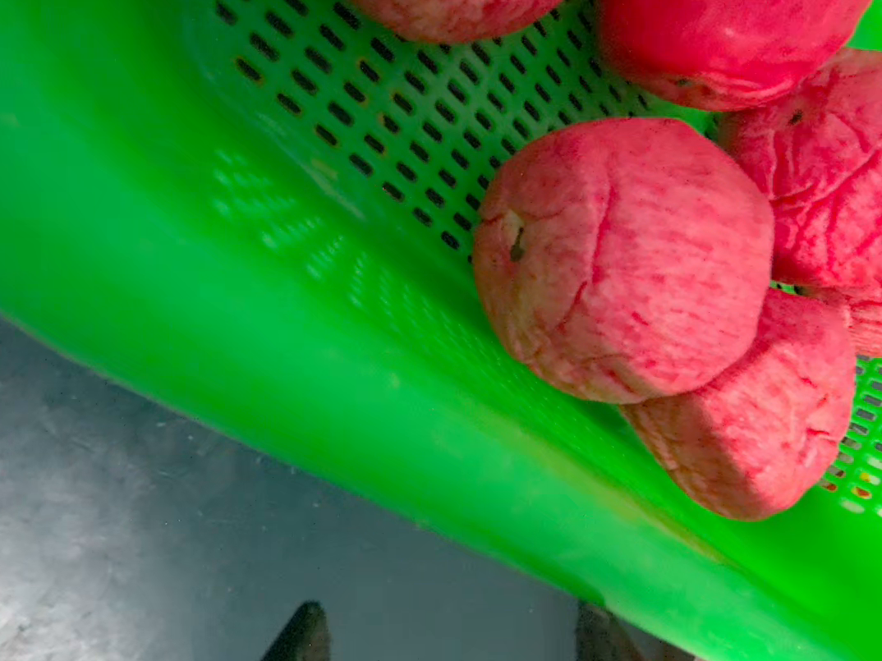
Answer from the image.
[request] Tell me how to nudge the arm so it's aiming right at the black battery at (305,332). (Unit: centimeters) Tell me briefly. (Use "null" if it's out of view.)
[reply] null
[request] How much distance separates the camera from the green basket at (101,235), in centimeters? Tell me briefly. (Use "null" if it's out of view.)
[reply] Depth: 5.4cm.
